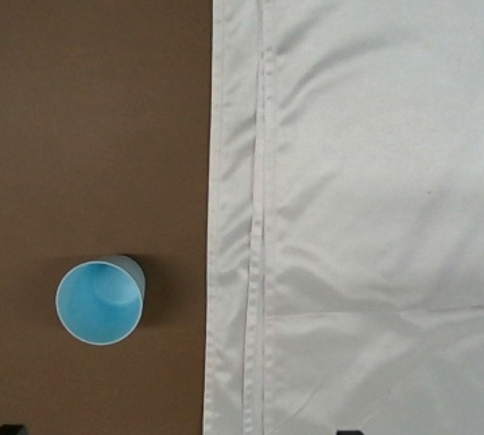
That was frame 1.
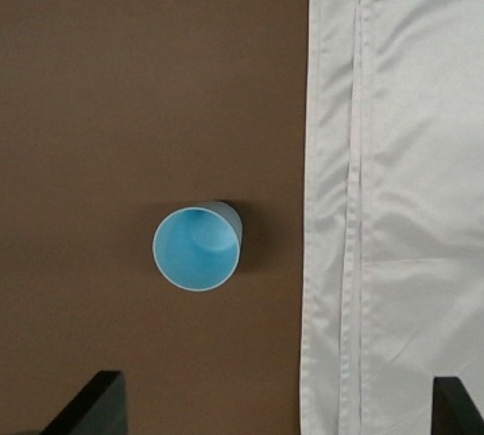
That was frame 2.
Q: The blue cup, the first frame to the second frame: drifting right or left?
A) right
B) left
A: A) right
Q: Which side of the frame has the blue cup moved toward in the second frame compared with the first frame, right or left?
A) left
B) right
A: B) right
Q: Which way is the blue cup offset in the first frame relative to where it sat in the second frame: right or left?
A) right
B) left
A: B) left
